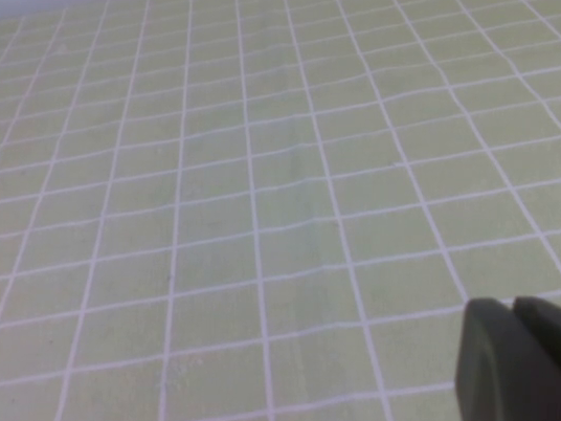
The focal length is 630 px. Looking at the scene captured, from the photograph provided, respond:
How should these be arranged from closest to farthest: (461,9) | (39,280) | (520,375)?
1. (520,375)
2. (39,280)
3. (461,9)

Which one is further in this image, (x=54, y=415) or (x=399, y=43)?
(x=399, y=43)

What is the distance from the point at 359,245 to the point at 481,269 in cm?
6.5

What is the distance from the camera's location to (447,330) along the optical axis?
0.299m

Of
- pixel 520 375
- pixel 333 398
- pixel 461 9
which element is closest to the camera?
pixel 520 375

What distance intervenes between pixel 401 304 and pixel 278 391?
3.02 inches

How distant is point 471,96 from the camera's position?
1.501 feet

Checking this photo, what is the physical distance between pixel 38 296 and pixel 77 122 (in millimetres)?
197

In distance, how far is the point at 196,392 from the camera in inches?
11.37

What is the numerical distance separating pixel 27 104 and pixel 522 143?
0.398 metres

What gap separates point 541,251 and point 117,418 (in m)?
0.224

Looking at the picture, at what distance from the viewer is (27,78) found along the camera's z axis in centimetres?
58.9

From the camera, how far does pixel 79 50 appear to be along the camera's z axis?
24.48 inches

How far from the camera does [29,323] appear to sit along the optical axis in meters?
0.338

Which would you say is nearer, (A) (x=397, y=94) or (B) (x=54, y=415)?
(B) (x=54, y=415)

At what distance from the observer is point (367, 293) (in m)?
0.323

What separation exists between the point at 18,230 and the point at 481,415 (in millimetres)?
362

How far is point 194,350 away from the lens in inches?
12.15

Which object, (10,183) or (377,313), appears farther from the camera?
(10,183)

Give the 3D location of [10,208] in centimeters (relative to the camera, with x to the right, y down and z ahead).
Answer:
(-18.0, -0.1, 42.5)

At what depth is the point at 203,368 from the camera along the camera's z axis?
0.982 ft

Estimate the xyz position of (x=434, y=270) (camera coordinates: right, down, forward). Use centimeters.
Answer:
(8.0, 3.1, 33.0)

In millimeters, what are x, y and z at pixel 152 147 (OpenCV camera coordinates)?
(-93, -46, 462)
